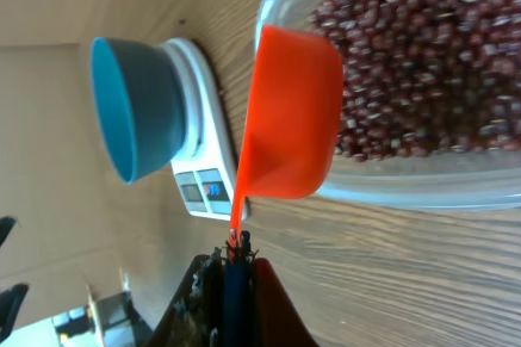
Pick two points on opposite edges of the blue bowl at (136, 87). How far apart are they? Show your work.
True size ≈ 13.7 cm
Edges: (125, 41), (153, 171)
Size in pixels = √((153 - 125)² + (171 - 41)²) = 133 px
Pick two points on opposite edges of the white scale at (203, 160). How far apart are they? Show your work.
True size ≈ 21.5 cm
Edges: (184, 38), (210, 217)
Size in pixels = √((210 - 184)² + (217 - 38)²) = 181 px
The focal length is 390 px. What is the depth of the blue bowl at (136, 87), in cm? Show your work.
Distance from the camera = focal length × true size / size in pixels = 390 × 13.7 / 133 = 40.2 cm
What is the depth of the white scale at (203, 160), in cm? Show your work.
Distance from the camera = focal length × true size / size in pixels = 390 × 21.5 / 181 = 46.3 cm
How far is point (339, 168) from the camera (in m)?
0.215
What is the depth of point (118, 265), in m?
1.173
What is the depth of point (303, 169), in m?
0.126
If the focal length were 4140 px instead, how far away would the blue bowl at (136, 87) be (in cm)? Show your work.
Distance from the camera = focal length × true size / size in pixels = 4140 × 13.7 / 133 = 426.5 cm
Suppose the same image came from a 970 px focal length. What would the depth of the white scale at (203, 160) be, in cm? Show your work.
Distance from the camera = focal length × true size / size in pixels = 970 × 21.5 / 181 = 115.2 cm
